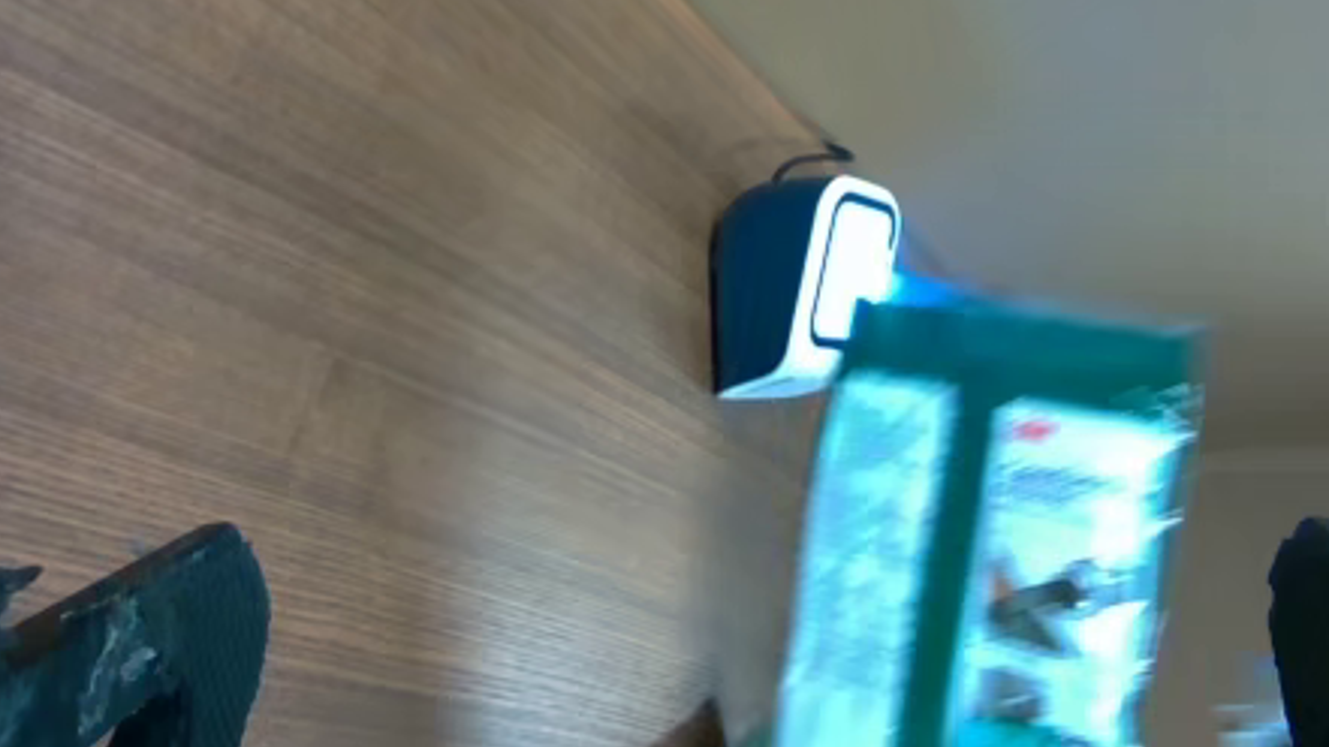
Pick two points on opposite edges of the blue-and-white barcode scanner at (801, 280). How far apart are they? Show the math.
Real span ≈ 10.0 cm
Edge pixels: (712, 280), (890, 280)
Span in pixels = 890 - 712 = 178 px
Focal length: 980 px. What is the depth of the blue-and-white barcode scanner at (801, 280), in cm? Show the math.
Depth = focal length * real span / span in pixels = 980 * 10.0 / 178 = 55.1 cm
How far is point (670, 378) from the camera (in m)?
0.507
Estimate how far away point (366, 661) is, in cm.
34.6
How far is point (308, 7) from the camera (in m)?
0.373
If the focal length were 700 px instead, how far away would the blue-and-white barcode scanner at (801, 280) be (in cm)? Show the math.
Depth = focal length * real span / span in pixels = 700 * 10.0 / 178 = 39.3 cm
